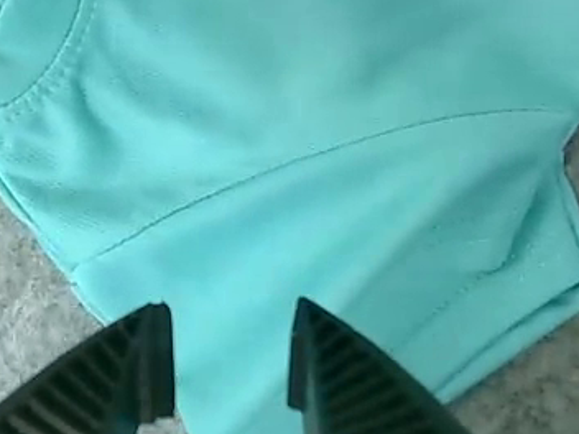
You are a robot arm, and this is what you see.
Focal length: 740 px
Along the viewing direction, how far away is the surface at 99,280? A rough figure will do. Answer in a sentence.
It's 21cm away.
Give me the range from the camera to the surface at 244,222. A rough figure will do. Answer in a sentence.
The depth is 20cm.
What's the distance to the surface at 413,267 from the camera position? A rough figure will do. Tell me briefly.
Close to 21cm.
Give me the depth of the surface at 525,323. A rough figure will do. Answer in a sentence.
The surface at 525,323 sits about 22cm away.
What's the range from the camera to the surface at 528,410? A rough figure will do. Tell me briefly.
Roughly 23cm from the viewpoint.
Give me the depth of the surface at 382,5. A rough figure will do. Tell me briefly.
About 20cm from the camera.
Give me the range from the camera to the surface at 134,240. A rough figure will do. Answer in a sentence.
It's 21cm away.
